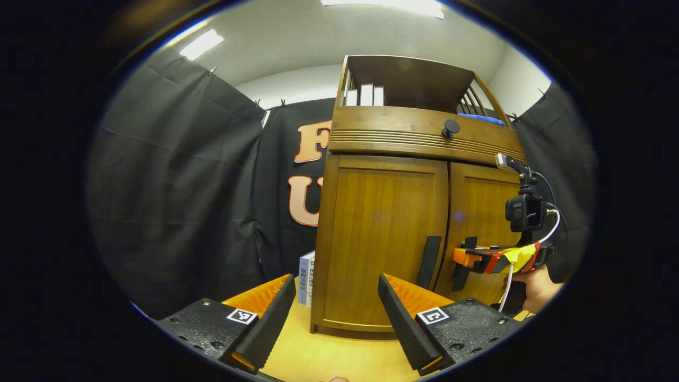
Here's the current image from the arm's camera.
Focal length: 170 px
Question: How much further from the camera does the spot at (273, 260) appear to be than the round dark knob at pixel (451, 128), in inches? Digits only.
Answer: 29.5

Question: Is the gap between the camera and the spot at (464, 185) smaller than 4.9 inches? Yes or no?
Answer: No.

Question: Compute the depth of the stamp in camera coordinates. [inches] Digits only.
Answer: Can't see any stamp.

